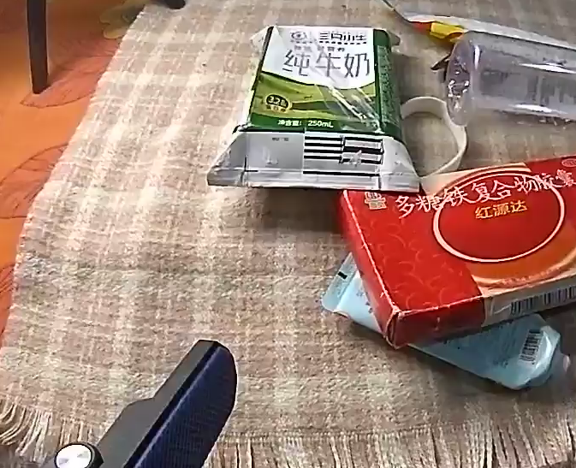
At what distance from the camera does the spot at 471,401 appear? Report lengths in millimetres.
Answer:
approximately 203 millimetres
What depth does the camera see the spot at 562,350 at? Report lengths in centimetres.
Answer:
approximately 21.0 centimetres
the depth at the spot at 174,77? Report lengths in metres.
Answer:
approximately 0.335 metres
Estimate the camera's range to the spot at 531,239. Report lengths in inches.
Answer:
approximately 8.4 inches
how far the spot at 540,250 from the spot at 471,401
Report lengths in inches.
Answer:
approximately 2.9 inches
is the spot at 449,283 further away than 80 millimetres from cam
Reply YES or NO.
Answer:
YES
